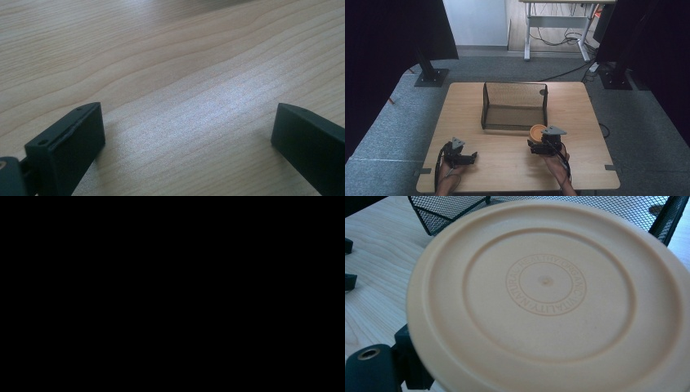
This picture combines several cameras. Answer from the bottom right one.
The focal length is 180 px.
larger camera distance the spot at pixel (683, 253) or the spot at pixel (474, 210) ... the spot at pixel (474, 210)
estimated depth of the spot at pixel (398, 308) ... 220 millimetres
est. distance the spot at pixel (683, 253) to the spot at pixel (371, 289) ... 430 millimetres
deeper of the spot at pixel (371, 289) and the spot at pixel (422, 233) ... the spot at pixel (422, 233)
